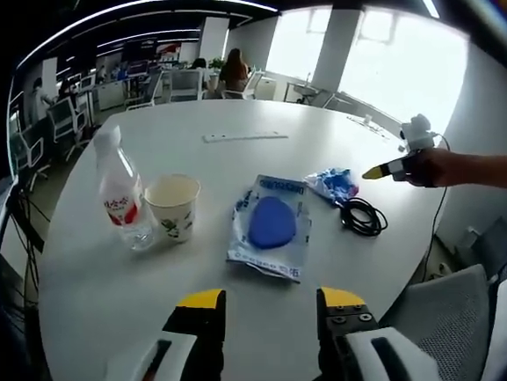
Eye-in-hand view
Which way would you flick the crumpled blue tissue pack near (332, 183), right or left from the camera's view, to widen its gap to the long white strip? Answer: right
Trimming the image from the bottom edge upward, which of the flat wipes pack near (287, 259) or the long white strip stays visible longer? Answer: the long white strip
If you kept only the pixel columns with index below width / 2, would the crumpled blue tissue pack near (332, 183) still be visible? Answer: no
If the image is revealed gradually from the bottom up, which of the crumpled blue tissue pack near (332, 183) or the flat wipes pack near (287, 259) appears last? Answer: the crumpled blue tissue pack
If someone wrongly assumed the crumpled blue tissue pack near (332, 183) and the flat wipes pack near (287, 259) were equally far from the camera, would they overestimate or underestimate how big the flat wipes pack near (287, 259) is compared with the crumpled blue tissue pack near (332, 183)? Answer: overestimate
